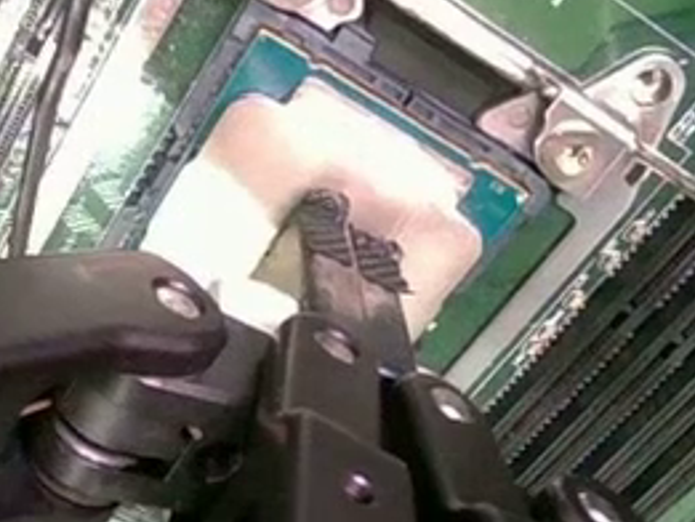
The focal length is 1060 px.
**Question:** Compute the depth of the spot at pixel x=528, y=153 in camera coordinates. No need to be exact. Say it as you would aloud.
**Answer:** Sixteen centimetres.

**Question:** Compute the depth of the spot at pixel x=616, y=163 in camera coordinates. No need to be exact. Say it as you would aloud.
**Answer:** Sixteen centimetres.

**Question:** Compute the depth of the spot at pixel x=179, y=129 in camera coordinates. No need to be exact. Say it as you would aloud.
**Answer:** Fifteen centimetres.

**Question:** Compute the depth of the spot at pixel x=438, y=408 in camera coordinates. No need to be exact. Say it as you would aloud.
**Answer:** Twelve centimetres.

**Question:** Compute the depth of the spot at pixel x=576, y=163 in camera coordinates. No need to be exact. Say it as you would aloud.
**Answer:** Fifteen centimetres.

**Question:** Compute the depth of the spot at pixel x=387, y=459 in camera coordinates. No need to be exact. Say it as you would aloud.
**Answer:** Ten centimetres.

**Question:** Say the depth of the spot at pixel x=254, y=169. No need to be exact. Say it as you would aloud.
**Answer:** Fifteen centimetres.

